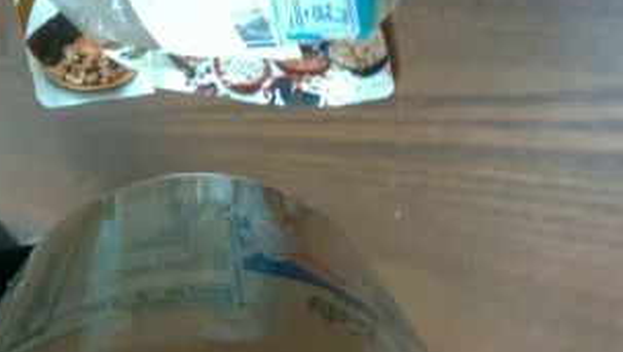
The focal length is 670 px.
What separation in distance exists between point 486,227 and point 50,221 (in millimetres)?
437

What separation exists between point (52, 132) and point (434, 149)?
28.7 cm

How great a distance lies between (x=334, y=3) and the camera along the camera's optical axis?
0.148 m

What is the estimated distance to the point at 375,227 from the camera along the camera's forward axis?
30.2cm

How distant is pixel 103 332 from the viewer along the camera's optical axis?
2.70 inches

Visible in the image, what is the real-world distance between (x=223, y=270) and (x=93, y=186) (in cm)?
40.5

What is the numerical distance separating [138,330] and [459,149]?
0.612 ft

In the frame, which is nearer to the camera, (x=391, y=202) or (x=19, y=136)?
(x=391, y=202)

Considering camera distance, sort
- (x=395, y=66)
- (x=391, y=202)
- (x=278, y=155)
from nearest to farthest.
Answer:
(x=395, y=66) < (x=391, y=202) < (x=278, y=155)

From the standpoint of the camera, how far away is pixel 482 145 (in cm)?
23.3

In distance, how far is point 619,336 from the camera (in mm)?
264

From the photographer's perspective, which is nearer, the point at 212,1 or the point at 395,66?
the point at 212,1

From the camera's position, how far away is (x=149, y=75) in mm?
259

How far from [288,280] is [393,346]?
0.014 m

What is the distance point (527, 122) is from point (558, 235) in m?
0.050

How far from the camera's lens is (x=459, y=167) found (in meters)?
0.247

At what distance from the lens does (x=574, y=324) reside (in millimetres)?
274

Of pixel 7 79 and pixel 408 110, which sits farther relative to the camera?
pixel 7 79

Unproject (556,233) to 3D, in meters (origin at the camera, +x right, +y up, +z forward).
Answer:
(0.084, -0.021, 0.244)

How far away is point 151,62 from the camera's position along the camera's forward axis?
0.825 feet

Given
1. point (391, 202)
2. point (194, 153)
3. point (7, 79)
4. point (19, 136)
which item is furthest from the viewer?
point (19, 136)

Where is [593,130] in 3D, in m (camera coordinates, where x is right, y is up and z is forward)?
(0.080, 0.013, 0.206)

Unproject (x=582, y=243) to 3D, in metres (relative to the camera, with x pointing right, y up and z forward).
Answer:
(0.091, -0.024, 0.240)
